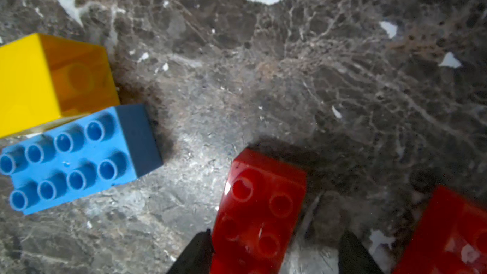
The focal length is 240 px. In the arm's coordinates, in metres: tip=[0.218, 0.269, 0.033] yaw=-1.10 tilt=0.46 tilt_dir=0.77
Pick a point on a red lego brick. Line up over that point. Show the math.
Red lego brick: at (259, 220)
Spot straight below the gripper: (273, 243)
Gap right in the picture ≈ -0.006 m
Gap up in the picture ≈ 0.010 m
Picture right, in the arm's axes = (cos(yaw), sin(yaw)) = (cos(-1.10), sin(-1.10)) = (0.454, -0.891)
Picture up, in the arm's axes = (-sin(yaw), cos(yaw)) = (0.891, 0.454)
Move = gap right · picture right + gap up · picture up = -0.006 · (0.454, -0.891) + 0.010 · (0.891, 0.454) = (0.006, 0.010) m
New position = tip + move = (0.218, 0.269) + (0.006, 0.010) = (0.224, 0.279) m
Distance to move = √(0.006² + 0.010²) = 0.012 m
Lined up to begin with (within 0.02 m)? 0.012 < 0.02, so yes
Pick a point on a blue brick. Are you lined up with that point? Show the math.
Blue brick: at (80, 157)
Spot straight below the gripper: (273, 243)
Gap right in the picture ≈ -0.088 m
Gap up in the picture ≈ 0.029 m
Picture right, in the arm's axes = (cos(yaw), sin(yaw)) = (cos(-1.10), sin(-1.10)) = (0.454, -0.891)
Picture up, in the arm's axes = (-sin(yaw), cos(yaw)) = (0.891, 0.454)
Move = gap right · picture right + gap up · picture up = -0.088 · (0.454, -0.891) + 0.029 · (0.891, 0.454) = (-0.014, 0.092) m
New position = tip + move = (0.218, 0.269) + (-0.014, 0.092) = (0.204, 0.361) m
Distance to move = √((-0.014)² + 0.092²) = 0.093 m
Lined up (within 0.02 m)? 0.093 ≥ 0.02, so no
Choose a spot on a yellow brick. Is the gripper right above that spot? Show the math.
Yellow brick: at (36, 84)
Spot straight below the gripper: (273, 243)
Gap right in the picture ≈ -0.091 m
Gap up in the picture ≈ 0.059 m
Picture right, in the arm's axes = (cos(yaw), sin(yaw)) = (cos(-1.10), sin(-1.10)) = (0.454, -0.891)
Picture up, in the arm's axes = (-sin(yaw), cos(yaw)) = (0.891, 0.454)
Move = gap right · picture right + gap up · picture up = -0.091 · (0.454, -0.891) + 0.059 · (0.891, 0.454) = (0.011, 0.108) m
New position = tip + move = (0.218, 0.269) + (0.011, 0.108) = (0.229, 0.377) m
Distance to move = √(0.011² + 0.108²) = 0.109 m
Lined up (within 0.02 m)? 0.109 ≥ 0.02, so no
